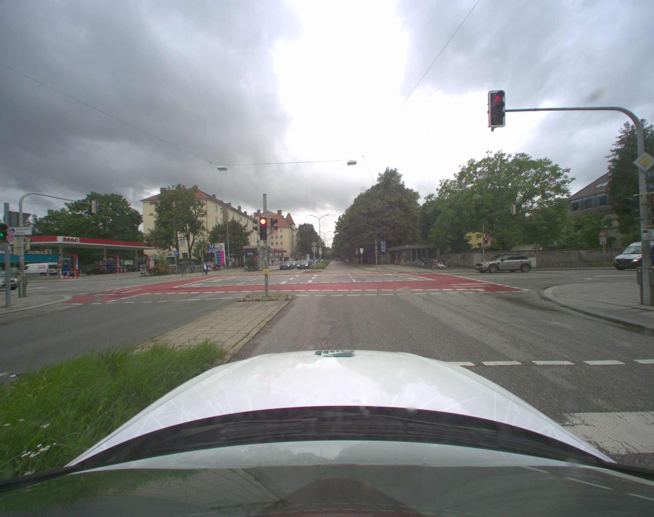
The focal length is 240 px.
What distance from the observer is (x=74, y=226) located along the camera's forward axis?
54728mm

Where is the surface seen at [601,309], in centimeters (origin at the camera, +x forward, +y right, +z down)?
(656, 723, 139)

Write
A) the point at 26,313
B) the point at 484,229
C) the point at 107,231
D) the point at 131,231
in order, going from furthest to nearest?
the point at 131,231
the point at 107,231
the point at 484,229
the point at 26,313

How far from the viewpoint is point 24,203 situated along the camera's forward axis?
41.7 ft

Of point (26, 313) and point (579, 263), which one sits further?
point (579, 263)

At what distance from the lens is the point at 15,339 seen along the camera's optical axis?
5410 mm

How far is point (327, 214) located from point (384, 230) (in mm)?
11906

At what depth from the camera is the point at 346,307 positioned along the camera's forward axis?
7.60m

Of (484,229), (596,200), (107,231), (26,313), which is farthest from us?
(107,231)

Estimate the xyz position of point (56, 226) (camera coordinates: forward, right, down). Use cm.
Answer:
(6155, -6930, -759)

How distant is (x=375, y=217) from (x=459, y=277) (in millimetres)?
35044

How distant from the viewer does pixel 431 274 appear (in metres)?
21.0

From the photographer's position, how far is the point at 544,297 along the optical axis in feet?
28.6

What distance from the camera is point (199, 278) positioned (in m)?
23.2

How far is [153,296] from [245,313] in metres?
8.17

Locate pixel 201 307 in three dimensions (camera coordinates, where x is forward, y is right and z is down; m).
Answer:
(8.36, -4.45, 1.69)

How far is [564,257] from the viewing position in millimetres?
26084

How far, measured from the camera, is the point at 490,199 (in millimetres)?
24166

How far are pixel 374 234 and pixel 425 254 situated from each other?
12.7 m

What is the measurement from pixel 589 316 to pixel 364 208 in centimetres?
4752

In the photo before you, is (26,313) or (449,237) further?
(449,237)

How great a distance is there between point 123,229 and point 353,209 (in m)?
55.5

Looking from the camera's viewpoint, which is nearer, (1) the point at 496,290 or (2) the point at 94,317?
(2) the point at 94,317
